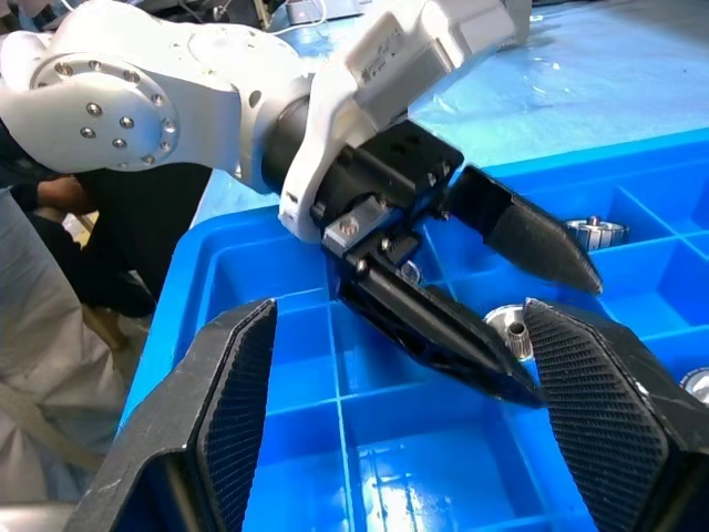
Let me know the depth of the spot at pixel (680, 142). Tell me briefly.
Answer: 21.8 centimetres.
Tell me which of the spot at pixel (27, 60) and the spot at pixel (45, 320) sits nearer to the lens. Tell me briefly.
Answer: The spot at pixel (27, 60) is nearer.
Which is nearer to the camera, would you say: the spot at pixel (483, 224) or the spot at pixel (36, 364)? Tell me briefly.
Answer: Should be the spot at pixel (483, 224).
